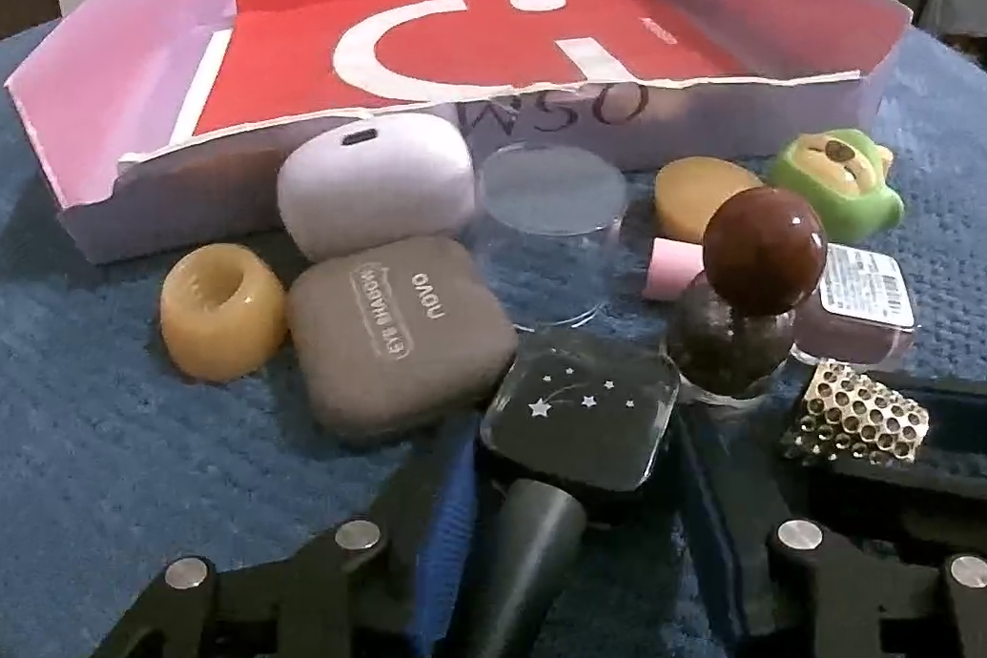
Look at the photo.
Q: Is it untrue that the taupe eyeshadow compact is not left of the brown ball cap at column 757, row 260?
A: yes
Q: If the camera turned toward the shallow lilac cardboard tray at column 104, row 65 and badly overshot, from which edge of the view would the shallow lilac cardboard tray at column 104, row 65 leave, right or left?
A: right
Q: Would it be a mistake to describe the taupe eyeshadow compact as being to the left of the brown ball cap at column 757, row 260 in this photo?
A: no
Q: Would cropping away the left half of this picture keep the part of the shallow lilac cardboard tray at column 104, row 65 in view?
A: no
